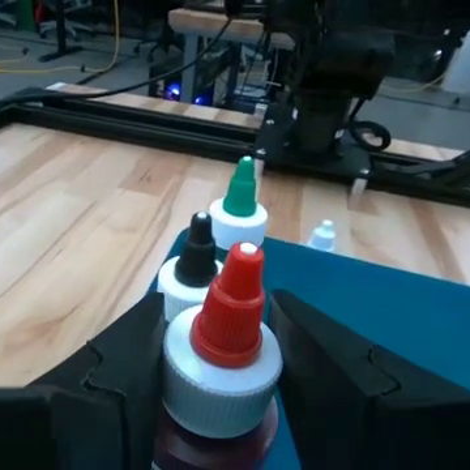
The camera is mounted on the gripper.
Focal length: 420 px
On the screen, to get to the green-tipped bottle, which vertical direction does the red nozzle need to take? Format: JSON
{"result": "up"}
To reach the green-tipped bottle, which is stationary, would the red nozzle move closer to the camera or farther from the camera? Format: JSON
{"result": "farther"}
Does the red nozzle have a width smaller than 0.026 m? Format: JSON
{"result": true}
